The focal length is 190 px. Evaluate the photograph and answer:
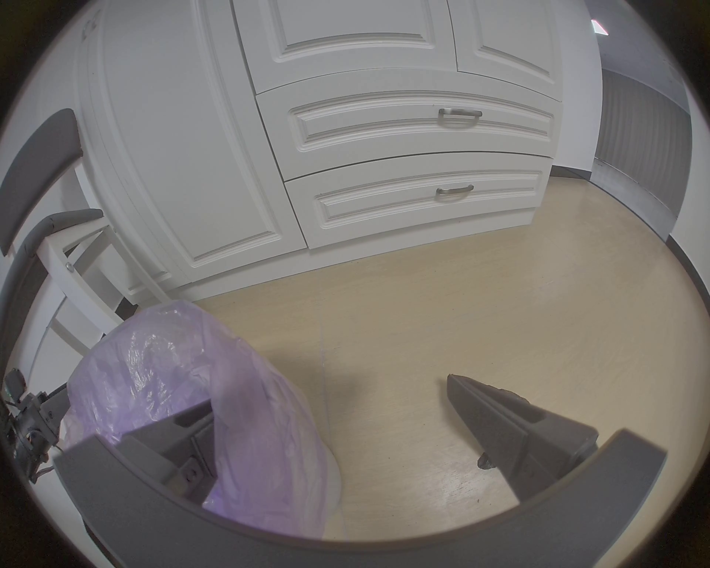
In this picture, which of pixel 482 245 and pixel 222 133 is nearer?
pixel 222 133

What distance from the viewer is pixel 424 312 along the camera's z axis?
1.298 feet

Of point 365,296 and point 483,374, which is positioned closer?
point 483,374

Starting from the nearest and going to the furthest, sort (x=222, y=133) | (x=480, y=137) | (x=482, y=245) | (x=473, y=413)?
(x=473, y=413) → (x=222, y=133) → (x=480, y=137) → (x=482, y=245)

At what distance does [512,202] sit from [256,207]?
715 mm

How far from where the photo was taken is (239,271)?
510mm

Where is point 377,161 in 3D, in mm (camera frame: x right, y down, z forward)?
(47, -254, 353)

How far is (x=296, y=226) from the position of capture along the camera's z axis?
0.44 meters

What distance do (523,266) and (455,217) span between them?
24.0 centimetres

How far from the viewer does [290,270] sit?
1.775 ft

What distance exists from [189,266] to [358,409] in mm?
574

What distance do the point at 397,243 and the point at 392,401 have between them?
39.8 centimetres

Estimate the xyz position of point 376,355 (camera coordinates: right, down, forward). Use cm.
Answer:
(4.2, 13.5, 35.1)

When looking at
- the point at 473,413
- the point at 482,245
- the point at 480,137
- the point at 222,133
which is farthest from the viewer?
the point at 482,245

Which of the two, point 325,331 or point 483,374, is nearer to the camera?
point 483,374

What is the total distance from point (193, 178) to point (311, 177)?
26.5cm

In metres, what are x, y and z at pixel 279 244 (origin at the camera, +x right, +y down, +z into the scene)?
(-0.190, -0.103, 0.462)

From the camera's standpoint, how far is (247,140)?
281 mm

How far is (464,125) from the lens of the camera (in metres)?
0.30

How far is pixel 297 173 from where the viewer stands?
0.35 meters

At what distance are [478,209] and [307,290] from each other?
0.53 meters

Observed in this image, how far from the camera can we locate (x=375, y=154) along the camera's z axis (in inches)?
13.45

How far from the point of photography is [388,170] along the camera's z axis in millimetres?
369
